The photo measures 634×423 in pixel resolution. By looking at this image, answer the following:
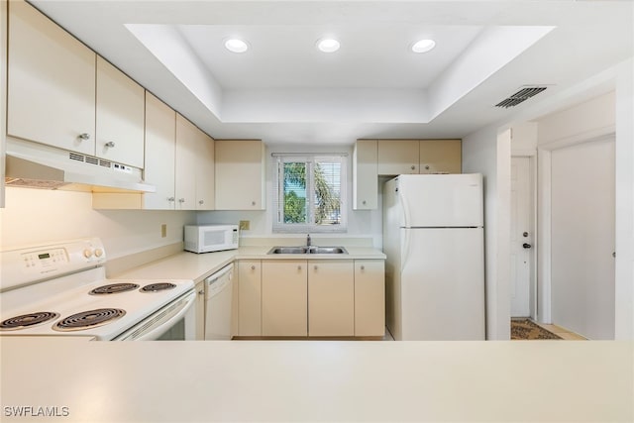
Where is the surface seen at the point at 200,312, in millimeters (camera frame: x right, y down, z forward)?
(-809, 702, 1871)

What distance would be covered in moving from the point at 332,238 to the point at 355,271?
2.28 feet

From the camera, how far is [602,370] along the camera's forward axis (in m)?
0.63

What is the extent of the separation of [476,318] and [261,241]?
2291 mm

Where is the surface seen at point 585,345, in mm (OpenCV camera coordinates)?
(752, 374, 753)

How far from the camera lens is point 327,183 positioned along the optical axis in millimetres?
3207

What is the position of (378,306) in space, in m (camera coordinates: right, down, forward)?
(0.58, 0.89, 2.53)

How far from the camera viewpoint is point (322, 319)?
2535 mm

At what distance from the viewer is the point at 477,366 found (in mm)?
656

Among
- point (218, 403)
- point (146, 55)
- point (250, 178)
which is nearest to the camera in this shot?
point (218, 403)

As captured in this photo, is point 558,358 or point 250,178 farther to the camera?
point 250,178

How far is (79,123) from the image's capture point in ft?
3.89

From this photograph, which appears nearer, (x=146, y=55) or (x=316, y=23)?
(x=316, y=23)

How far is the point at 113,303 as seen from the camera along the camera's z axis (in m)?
1.29

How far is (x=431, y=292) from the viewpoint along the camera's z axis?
2373mm

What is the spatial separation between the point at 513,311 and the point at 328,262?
2329mm

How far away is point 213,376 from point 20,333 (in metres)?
0.88

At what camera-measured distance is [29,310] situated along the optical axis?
1.20 metres

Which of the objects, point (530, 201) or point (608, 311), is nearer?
point (608, 311)

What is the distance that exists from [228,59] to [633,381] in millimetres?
2258

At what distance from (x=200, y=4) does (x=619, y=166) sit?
6.90 feet

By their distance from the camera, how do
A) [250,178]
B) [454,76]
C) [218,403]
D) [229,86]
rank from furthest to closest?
[250,178], [229,86], [454,76], [218,403]

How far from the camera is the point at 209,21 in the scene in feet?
3.56
